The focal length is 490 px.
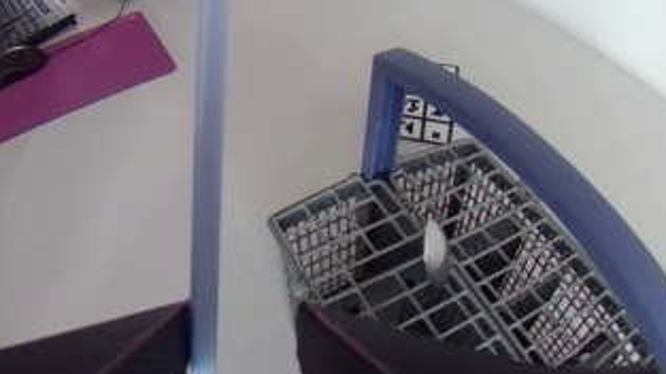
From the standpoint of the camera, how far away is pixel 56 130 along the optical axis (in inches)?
20.85

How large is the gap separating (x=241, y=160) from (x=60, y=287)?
216mm

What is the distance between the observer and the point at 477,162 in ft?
0.985

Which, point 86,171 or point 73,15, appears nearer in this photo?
point 86,171

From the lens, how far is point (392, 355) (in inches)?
2.74

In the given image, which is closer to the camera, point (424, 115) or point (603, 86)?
point (424, 115)

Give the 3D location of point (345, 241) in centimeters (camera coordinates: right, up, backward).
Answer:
(0.8, -3.1, -27.9)

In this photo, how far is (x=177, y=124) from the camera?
0.525 metres

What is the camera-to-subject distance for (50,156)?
19.54 inches

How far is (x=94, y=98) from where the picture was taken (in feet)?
1.868

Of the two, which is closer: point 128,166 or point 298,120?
point 128,166

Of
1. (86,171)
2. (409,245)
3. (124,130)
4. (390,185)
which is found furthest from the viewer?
(124,130)

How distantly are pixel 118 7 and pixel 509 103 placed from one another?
0.679m

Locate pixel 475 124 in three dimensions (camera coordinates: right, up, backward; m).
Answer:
(0.053, 0.023, -0.174)

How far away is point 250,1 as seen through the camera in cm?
75.0

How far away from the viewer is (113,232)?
0.416m

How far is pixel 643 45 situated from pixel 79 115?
0.770 metres

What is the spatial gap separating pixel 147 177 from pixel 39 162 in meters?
0.155

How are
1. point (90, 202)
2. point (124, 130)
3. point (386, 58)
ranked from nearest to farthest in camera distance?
point (386, 58), point (90, 202), point (124, 130)

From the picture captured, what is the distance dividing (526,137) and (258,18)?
62.0cm

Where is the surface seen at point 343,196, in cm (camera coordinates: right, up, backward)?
(0.6, -0.6, -28.3)

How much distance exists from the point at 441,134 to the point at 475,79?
14.1cm

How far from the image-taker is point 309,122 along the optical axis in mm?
519
